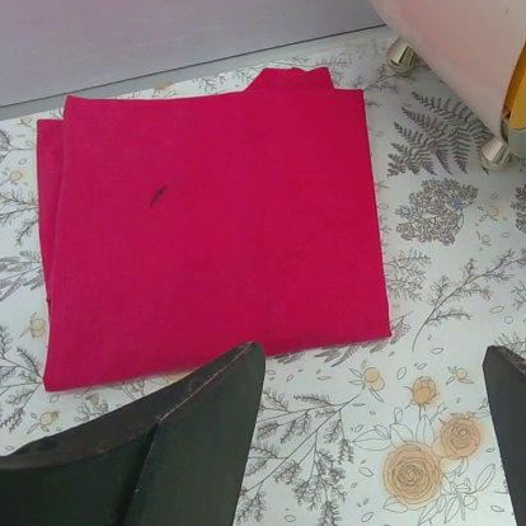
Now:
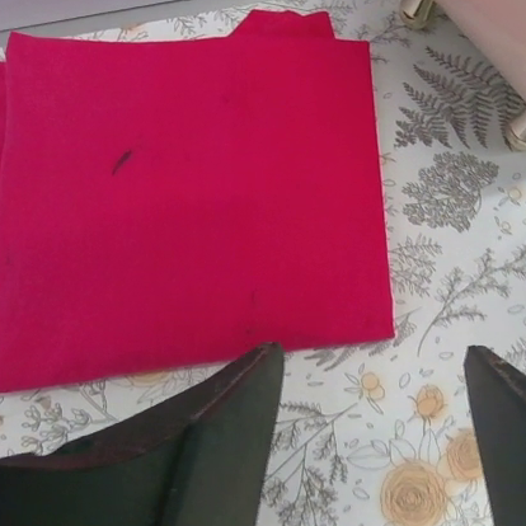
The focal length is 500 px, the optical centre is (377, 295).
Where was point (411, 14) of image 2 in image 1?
[395, 61]
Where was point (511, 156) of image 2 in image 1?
[488, 180]
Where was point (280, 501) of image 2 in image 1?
[295, 479]
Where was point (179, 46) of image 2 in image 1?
[204, 100]
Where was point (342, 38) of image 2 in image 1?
[340, 88]
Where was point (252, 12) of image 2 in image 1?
[263, 70]
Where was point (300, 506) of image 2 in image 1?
[313, 483]
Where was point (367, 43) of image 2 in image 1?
[361, 91]
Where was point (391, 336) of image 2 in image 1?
[389, 335]
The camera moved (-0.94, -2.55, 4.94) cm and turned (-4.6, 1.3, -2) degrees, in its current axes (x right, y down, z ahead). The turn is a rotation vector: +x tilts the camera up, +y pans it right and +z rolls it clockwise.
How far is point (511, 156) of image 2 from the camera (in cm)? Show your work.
In image 1: (488, 180)
Lens distortion: small
Corrected for the turn = (488, 180) rotated by (4.6, -1.3, 2) degrees = (483, 141)
Parallax in x = 483 - 511 = -28 px
Pixels from centre = 483 - 377 = 106 px
Depth = (focal length · move right - pixels from centre · move ahead) / parallax = (500 · (-0.94) - 106 · 4.94) / (-28) = (-470 - 523.64) / (-28) = -993.64 / (-28) = 35.5 cm
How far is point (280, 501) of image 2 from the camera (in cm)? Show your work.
In image 1: (295, 479)
Lens distortion: small
Corrected for the turn = (295, 479) rotated by (4.6, -1.3, 2) degrees = (280, 432)
Parallax in y = 432 - 501 = -69 px
Pixels from centre = 432 - 295 = 137 px
Depth = (focal length · move down - pixels from centre · move ahead) / parallax = (500 · (-2.55) - 137 · 4.94) / (-69) = (-1275 - 676.78) / (-69) = -1951.78 / (-69) = 28.3 cm
